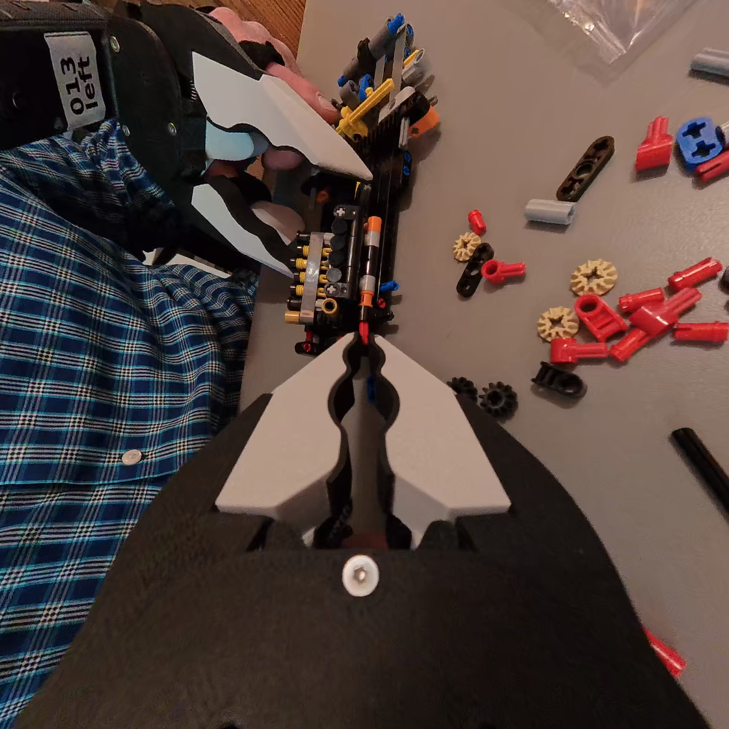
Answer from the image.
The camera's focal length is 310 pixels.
Can you tell me which is farther away, the point at (541, 204) or the point at (40, 472)?
A: the point at (40, 472)
B: the point at (541, 204)

A

Distance from the point at (422, 5) to the point at (519, 182)?
A: 27.4 centimetres
B: 16.3 centimetres

B

What's the range from the camera to the point at (293, 48)?
A: 18.3 centimetres
B: 29.2 centimetres
C: 74.8 centimetres
D: 46.8 centimetres

D

How far does the camera sit from the point at (422, 5)?
A: 33.9 centimetres
B: 19.1 centimetres

B

